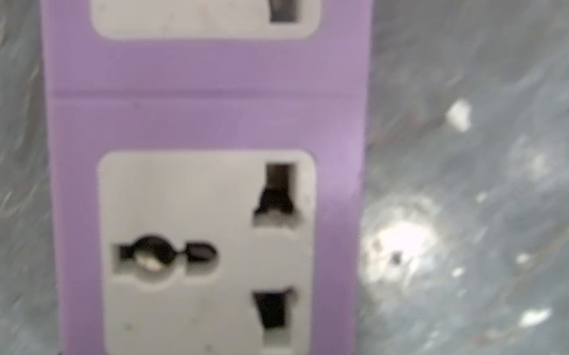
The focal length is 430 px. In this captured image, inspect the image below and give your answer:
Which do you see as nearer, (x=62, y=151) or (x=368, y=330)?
(x=62, y=151)

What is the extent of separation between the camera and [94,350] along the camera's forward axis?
6.6 cm

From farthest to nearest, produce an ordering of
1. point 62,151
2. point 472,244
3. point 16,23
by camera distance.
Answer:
point 472,244
point 16,23
point 62,151

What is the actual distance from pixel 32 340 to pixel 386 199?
95mm

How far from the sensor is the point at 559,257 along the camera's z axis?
0.359 ft

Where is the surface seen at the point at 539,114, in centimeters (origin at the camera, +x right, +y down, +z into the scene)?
(5.3, -1.3, 10.0)

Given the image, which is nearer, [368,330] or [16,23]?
[16,23]

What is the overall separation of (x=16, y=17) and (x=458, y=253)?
0.113 metres

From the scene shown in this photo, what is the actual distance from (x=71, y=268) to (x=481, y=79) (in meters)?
0.088

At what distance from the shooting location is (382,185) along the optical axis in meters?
0.103

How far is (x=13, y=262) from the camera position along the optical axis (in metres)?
0.103

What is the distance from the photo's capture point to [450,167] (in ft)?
0.336

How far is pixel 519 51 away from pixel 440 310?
5.7 cm

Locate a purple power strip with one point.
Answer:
(208, 90)

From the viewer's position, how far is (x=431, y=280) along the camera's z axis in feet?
0.360

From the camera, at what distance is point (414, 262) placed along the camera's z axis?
0.108 meters

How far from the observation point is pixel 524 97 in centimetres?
9.9

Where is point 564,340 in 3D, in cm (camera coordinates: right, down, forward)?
(6.2, 3.3, 11.5)
